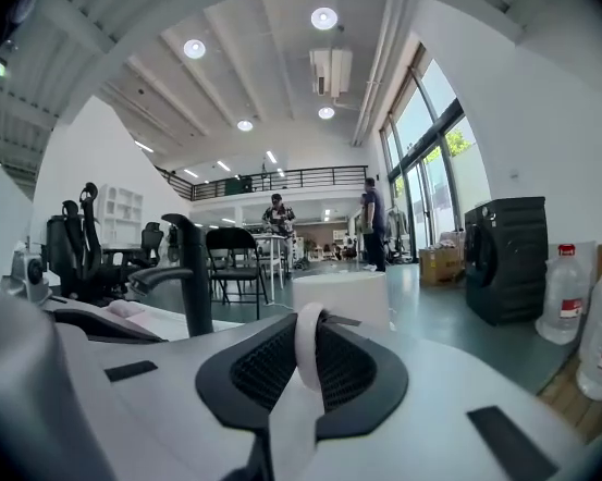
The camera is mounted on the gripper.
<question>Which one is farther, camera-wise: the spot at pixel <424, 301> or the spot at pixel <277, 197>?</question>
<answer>The spot at pixel <277, 197>.</answer>
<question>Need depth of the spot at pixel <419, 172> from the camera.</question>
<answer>3.0 metres.</answer>
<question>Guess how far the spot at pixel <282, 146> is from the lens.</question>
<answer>6.0 metres.</answer>
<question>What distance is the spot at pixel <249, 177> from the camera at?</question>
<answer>6.2 metres.</answer>
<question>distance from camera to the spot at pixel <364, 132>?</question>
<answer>4.9 metres.</answer>
